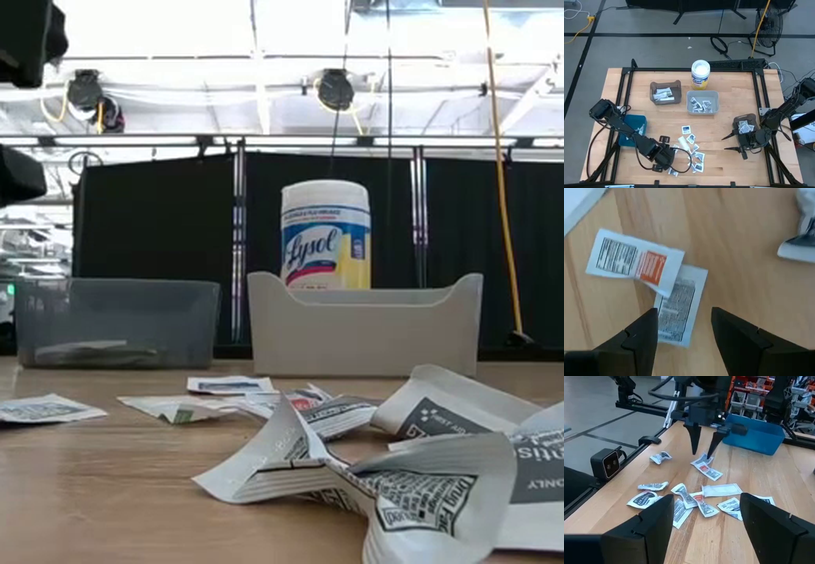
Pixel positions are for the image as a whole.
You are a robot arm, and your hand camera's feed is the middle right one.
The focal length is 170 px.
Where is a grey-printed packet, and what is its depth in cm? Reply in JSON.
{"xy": [677, 305], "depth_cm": 12.2}
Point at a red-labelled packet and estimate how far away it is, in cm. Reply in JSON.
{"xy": [636, 260], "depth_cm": 12.0}
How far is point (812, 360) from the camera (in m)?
0.040
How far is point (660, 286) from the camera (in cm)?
12.1
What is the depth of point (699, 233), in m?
0.116
